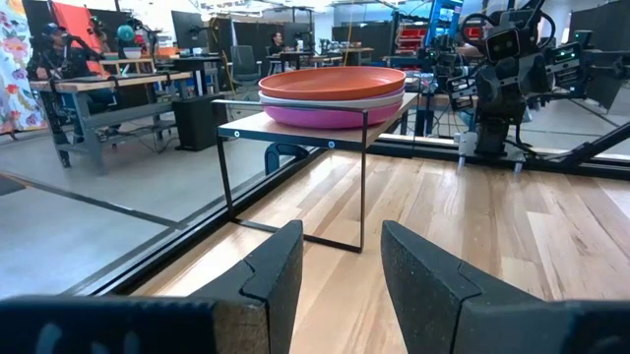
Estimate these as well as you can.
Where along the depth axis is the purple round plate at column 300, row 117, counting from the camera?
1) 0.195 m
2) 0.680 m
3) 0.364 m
3
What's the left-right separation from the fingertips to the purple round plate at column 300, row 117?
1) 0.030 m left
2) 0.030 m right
1
